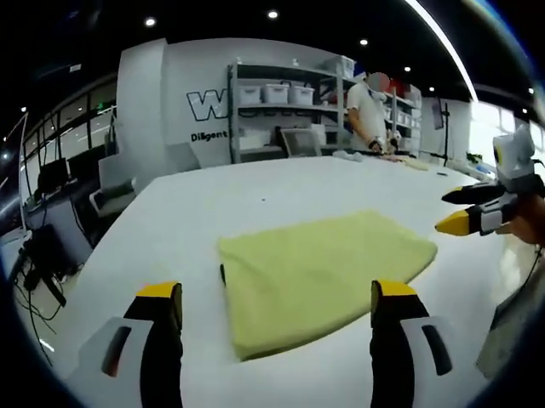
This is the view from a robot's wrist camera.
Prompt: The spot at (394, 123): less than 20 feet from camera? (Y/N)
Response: Y.

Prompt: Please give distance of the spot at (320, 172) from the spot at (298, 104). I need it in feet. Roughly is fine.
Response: roughly 6 feet

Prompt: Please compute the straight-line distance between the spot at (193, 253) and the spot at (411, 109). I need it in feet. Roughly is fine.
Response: roughly 17 feet

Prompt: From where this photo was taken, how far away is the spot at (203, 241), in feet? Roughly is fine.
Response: About 1 foot from the camera.

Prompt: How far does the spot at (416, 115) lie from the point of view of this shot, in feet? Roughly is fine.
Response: Roughly 11 feet.

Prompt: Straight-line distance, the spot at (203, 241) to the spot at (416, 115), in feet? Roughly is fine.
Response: Estimated: 18 feet.

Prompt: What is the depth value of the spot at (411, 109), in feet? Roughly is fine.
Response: About 10 feet from the camera.

